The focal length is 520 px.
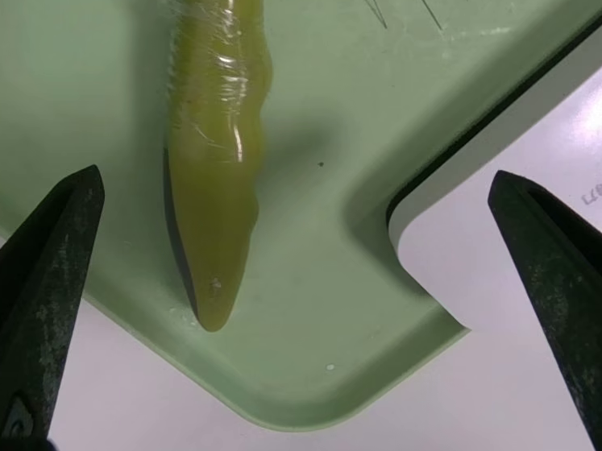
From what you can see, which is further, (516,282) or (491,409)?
(491,409)

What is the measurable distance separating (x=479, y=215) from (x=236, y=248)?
7.4cm

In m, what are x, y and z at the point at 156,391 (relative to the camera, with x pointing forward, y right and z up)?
(0.211, -0.059, -0.068)

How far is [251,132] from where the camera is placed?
14.4 cm

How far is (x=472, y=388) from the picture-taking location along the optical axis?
23.5 centimetres

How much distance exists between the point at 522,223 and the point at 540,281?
1.2cm

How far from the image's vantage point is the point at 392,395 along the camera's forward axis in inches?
9.08

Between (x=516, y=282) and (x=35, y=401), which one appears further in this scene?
(x=516, y=282)

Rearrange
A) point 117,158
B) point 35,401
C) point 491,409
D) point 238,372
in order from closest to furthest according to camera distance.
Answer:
point 35,401, point 117,158, point 238,372, point 491,409

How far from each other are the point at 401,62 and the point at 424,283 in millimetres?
72

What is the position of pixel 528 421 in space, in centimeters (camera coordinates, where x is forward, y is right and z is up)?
(25.0, 10.3, -9.0)

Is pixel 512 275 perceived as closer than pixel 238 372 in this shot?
Yes

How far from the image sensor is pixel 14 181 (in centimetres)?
16.3

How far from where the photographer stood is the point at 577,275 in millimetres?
93

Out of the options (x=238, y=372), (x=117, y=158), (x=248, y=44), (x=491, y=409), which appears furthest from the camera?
(x=491, y=409)

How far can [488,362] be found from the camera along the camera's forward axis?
23.0 centimetres

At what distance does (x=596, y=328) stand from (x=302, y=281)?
0.386ft

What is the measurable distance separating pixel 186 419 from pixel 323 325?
73 millimetres

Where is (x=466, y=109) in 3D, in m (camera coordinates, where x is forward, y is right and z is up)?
(0.177, 0.055, 0.039)

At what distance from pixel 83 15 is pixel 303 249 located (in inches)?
4.15

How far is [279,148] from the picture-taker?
6.80 inches

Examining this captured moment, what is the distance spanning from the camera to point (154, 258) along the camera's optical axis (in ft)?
0.600

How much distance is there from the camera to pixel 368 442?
24.1 centimetres
